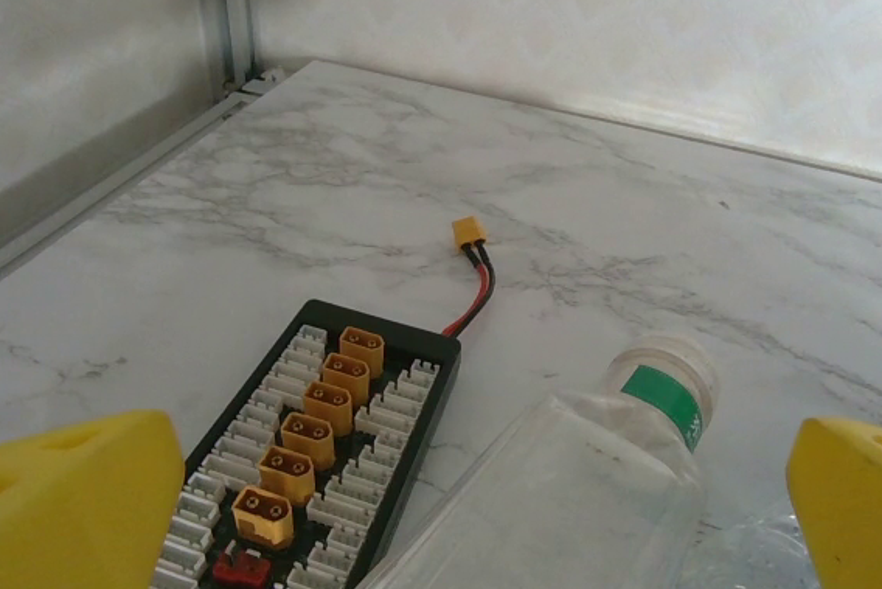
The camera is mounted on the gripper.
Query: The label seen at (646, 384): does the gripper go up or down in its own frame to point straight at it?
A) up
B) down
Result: B)
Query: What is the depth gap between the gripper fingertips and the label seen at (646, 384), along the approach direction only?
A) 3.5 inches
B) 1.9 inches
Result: A)
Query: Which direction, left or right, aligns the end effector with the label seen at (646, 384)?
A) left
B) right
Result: B)
